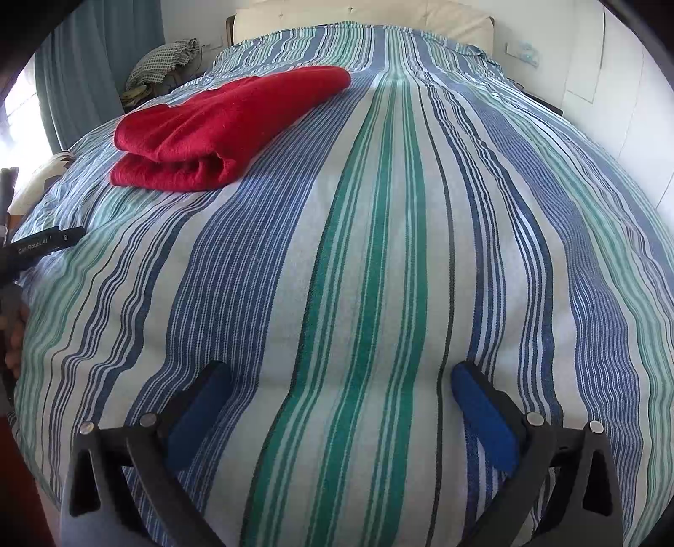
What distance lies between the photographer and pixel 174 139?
14.2 cm

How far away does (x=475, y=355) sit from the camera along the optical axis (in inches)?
4.01

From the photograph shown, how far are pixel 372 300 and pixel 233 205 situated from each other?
102 mm

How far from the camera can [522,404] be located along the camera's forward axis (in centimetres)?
8.6

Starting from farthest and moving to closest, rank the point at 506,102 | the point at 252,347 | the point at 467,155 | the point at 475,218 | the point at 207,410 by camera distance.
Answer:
the point at 506,102 > the point at 467,155 > the point at 475,218 > the point at 252,347 > the point at 207,410

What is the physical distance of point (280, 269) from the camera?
0.386 feet

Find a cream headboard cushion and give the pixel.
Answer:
[362, 16]

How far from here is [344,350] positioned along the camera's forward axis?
103 mm

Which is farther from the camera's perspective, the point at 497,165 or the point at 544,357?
the point at 497,165

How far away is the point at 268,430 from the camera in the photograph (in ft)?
0.282

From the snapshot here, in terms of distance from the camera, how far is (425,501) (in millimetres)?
67

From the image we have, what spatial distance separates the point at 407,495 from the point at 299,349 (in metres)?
0.073

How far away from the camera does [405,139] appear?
0.183 meters

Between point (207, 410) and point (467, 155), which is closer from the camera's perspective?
point (207, 410)

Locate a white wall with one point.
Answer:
(623, 84)

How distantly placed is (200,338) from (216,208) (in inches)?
3.31

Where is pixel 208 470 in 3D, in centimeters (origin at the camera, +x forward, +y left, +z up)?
(7.5, 5.4, -7.3)

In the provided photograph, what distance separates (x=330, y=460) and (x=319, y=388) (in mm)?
30

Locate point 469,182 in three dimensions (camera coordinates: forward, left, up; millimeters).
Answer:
(151, -87, 73)

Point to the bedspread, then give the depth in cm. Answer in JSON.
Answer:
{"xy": [379, 252], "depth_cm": 12.3}
